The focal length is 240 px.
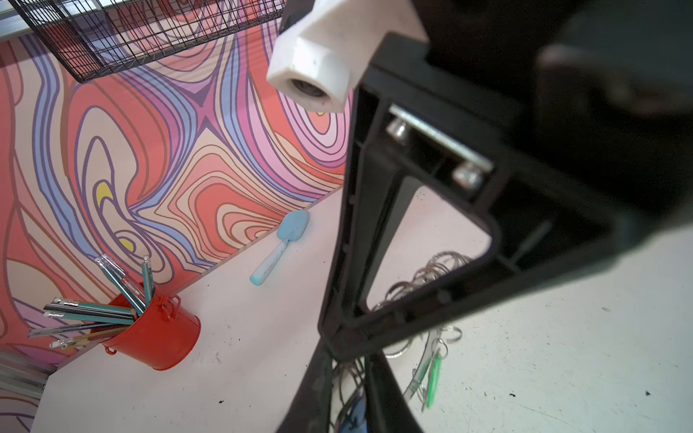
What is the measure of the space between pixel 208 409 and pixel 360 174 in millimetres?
451

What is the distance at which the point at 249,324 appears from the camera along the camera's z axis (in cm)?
43.6

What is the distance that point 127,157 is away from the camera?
17.11 inches

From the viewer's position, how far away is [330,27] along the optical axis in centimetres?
9.1

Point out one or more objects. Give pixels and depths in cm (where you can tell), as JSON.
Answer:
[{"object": "scoop", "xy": [279, 247], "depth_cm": 53.5}, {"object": "blue key", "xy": [354, 412]}]

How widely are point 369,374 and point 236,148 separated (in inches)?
21.48

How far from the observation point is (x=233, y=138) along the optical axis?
51.4 cm

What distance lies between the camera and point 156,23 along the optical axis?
38.7 cm

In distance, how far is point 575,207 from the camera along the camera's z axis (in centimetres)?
3.8

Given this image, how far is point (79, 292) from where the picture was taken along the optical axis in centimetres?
47.6

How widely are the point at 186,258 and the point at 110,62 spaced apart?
36.6cm

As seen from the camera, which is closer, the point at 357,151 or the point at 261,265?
the point at 357,151

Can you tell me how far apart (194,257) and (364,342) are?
24.28 inches

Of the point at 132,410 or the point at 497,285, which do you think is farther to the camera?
the point at 132,410

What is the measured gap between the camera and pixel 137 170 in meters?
0.450

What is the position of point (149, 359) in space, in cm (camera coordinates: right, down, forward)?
(-32.3, 22.3, 39.3)

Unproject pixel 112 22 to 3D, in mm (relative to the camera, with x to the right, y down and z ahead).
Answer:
(-349, -262, 357)

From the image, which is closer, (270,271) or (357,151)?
(357,151)
